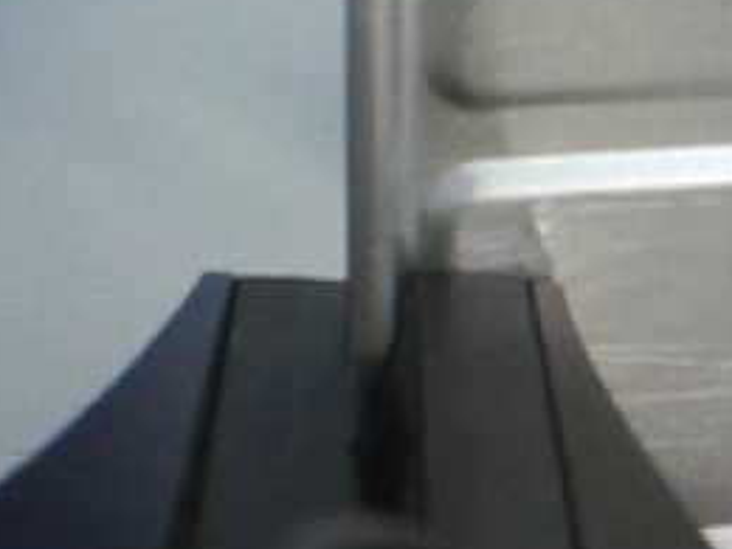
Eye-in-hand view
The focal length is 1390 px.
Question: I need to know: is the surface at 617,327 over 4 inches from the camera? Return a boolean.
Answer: True

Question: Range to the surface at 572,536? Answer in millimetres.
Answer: 81 millimetres or so.

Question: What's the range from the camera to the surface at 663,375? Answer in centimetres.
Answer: I'd say 15.3 centimetres.

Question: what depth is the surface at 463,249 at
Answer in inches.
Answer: Estimated at 4.9 inches.

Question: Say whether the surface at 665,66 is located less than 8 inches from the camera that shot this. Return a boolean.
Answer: True

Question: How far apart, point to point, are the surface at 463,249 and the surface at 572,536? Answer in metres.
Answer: Around 0.046 metres.

